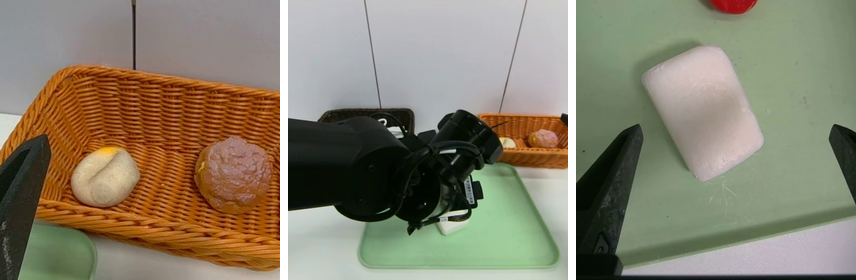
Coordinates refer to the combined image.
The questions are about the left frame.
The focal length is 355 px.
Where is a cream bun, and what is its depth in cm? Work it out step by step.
Location: (105, 175)
Endpoints: (78, 199), (131, 157)
Size in pixels = √((131 − 78)² + (199 − 157)²) = 68 px
Real size ≈ 6.5 cm
Distance = focal length × real size / size in pixels = 355 × 6.5 / 68 = 33.9 cm
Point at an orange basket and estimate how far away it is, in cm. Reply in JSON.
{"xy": [183, 240], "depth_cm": 25.7}
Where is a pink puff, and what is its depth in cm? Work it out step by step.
Location: (234, 173)
Endpoints: (226, 212), (239, 136)
Size in pixels = √((239 − 226)² + (212 − 136)²) = 77 px
Real size ≈ 7.6 cm
Distance = focal length × real size / size in pixels = 355 × 7.6 / 77 = 35.0 cm
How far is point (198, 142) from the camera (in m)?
0.41
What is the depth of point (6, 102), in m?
0.46
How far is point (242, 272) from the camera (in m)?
0.34
